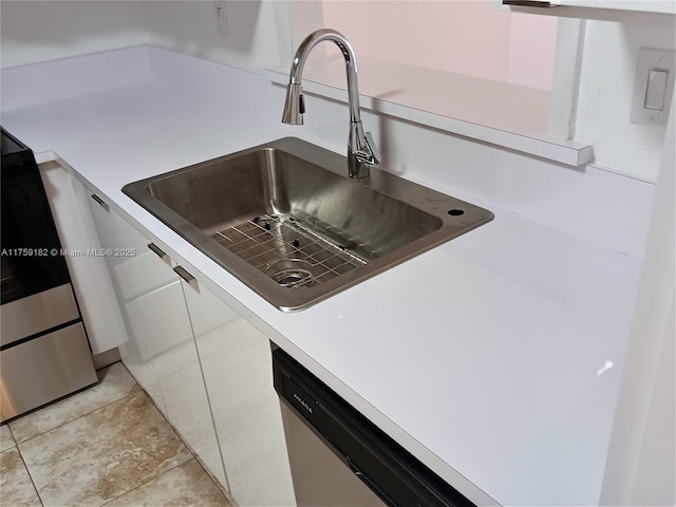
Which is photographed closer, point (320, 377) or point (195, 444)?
point (320, 377)

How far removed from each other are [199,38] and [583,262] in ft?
5.42

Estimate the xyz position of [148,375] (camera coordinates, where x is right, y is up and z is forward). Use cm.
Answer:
(-58, -38, 201)

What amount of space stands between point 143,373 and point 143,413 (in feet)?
0.58

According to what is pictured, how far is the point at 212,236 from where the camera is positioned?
1722mm

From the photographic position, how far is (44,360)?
6.94ft

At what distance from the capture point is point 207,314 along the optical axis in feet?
4.40

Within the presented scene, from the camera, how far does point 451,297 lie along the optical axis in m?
1.09

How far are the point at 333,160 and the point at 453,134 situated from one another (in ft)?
1.22

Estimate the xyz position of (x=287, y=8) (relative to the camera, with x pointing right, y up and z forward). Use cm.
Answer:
(-14, 67, 179)

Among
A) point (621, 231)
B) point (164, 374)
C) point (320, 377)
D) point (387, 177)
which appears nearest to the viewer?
point (320, 377)

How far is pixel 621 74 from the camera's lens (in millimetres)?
1081

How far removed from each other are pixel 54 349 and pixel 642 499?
78.2 inches

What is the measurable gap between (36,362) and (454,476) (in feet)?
5.69

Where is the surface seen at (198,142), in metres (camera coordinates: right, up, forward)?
(-0.41, 0.32, 1.90)

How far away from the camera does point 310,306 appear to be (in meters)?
1.08

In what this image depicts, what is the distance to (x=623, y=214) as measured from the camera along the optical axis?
1.14m

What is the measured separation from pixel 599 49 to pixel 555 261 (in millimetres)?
369

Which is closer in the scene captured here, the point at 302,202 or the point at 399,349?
the point at 399,349

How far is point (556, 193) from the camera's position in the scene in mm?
1239

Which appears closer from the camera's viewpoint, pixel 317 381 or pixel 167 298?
pixel 317 381

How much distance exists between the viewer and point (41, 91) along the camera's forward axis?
7.79 ft

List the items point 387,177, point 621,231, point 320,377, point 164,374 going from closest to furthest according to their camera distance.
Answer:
point 320,377 → point 621,231 → point 387,177 → point 164,374
